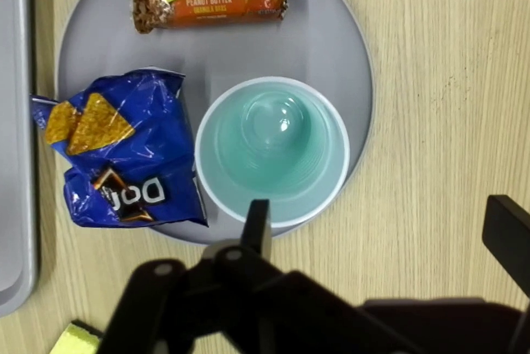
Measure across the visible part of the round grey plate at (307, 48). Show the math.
Physical size ≈ 24.7 cm
Opposite edges: (76, 6), (372, 87)
Size in pixels = √((372 - 76)² + (87 - 6)²) = 307 px
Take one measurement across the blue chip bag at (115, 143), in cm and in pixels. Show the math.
Physical size ≈ 11.8 cm
Opposite edges: (105, 77), (128, 227)
Size in pixels = √((128 - 105)² + (227 - 77)²) = 152 px
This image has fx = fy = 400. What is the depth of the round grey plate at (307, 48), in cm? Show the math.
Distance from the camera = focal length × physical size / size in pixels = 400 × 24.7 / 307 = 32.2 cm
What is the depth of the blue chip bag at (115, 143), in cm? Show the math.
Distance from the camera = focal length × physical size / size in pixels = 400 × 11.8 / 152 = 31.1 cm
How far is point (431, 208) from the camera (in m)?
0.382
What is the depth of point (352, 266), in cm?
39.5
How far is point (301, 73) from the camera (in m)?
0.343
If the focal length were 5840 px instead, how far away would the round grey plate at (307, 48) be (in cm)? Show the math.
Distance from the camera = focal length × physical size / size in pixels = 5840 × 24.7 / 307 = 469.9 cm
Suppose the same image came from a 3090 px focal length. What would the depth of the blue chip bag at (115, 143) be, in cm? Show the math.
Distance from the camera = focal length × physical size / size in pixels = 3090 × 11.8 / 152 = 239.9 cm
